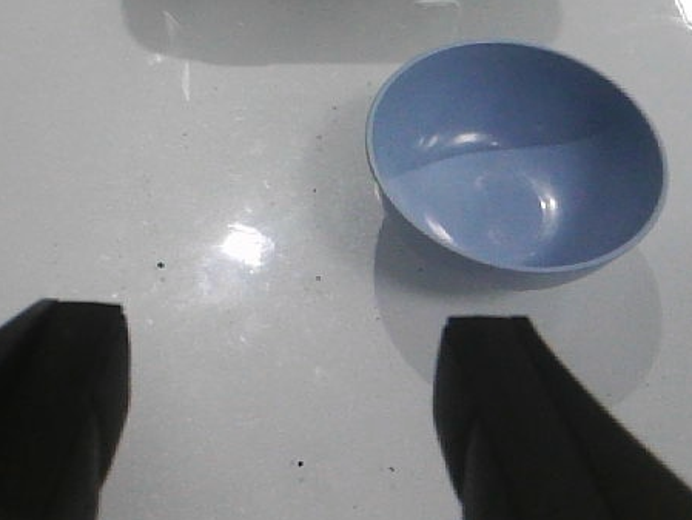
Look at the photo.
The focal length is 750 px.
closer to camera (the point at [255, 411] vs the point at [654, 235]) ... point at [255, 411]
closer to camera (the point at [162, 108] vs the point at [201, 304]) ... point at [201, 304]
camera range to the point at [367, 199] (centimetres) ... 40.0
